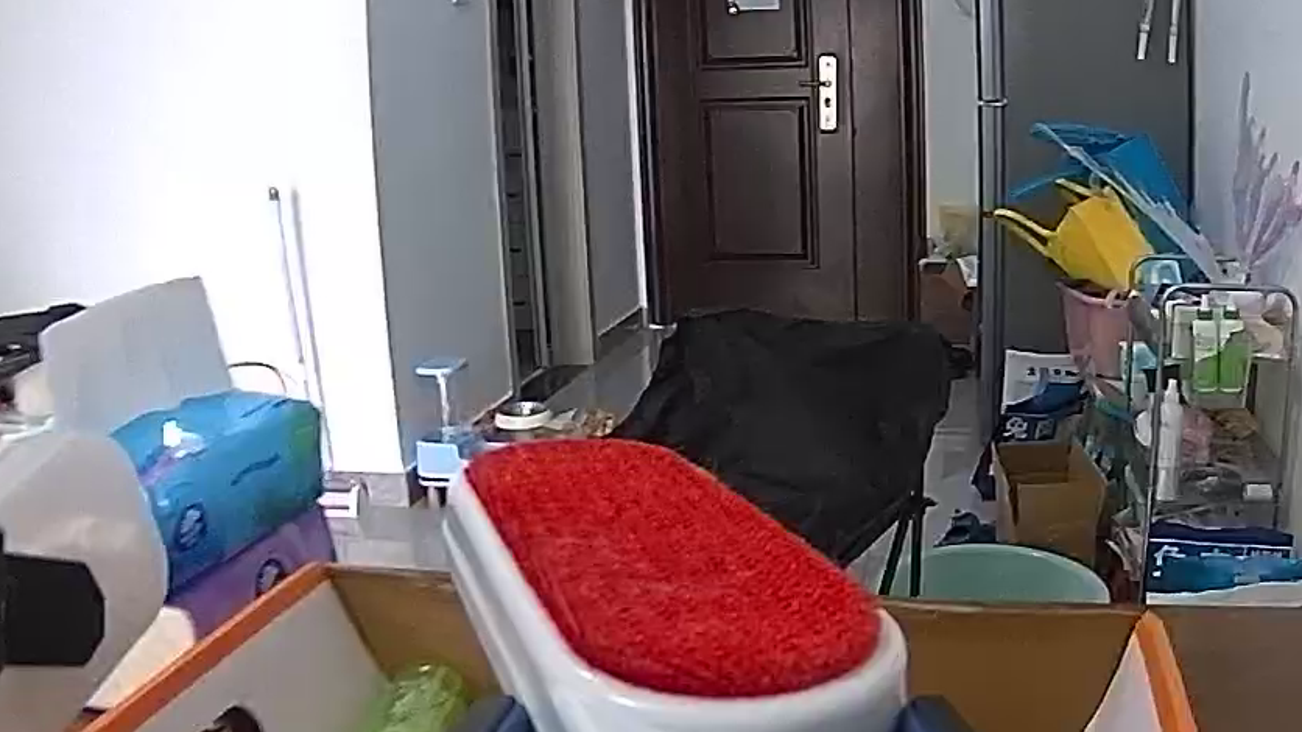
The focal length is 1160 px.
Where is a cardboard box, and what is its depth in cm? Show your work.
Pixel: (1053, 494)
Opposite edges: (996, 505), (1102, 503)
Span in pixels = sqrt((1102 - 996)^2 + (505 - 503)^2) = 106 px
Physical span: about 21.0 cm
Distance from the camera = focal length * physical span / span in pixels = 1160 * 21.0 / 106 = 229.8 cm
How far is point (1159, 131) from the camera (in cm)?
273.4
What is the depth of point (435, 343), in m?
3.085
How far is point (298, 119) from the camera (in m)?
2.661
